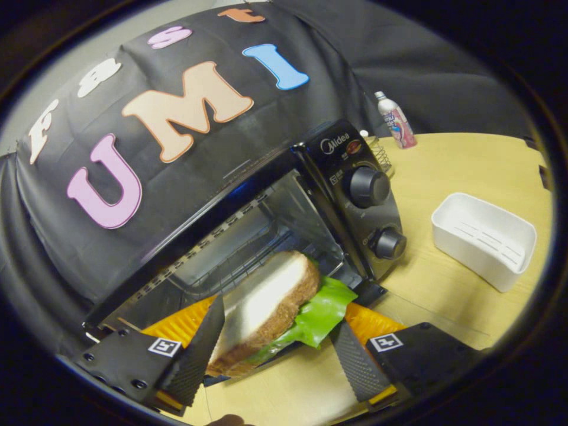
Input: Of pixel (331, 198) and pixel (160, 120), which is a longer way from the camera? Tell me briefly.
Output: Pixel (160, 120) is further.
Input: Need to know if pixel (297, 361) is further from the camera than pixel (403, 146). Reply YES or NO.
Output: NO
Input: Is the distance from the camera to pixel (218, 107) smaller than the distance from the camera to pixel (345, 107)? Reply YES or NO.
Output: YES
